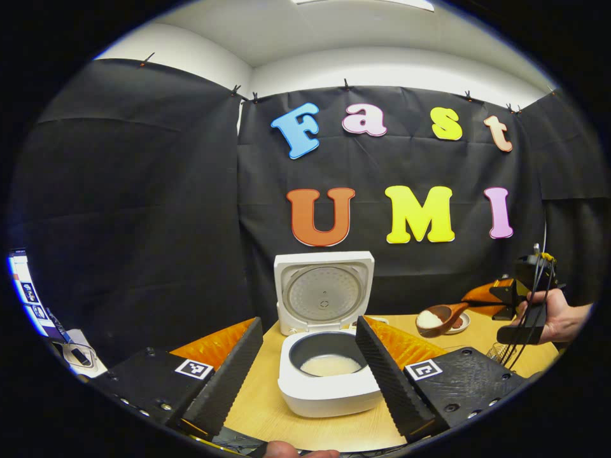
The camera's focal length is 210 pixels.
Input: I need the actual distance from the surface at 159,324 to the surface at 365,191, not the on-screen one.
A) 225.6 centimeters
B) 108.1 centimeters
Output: B)
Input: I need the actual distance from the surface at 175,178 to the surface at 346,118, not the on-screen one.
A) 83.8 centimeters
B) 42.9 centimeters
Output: A)
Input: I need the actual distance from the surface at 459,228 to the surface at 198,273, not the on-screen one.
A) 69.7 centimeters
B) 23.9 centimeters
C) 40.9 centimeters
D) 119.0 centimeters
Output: D)
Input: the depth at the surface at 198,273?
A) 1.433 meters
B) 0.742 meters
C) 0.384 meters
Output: B)
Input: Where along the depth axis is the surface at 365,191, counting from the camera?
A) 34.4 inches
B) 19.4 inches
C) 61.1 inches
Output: A)
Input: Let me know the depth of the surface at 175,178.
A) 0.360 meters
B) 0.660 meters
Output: B)
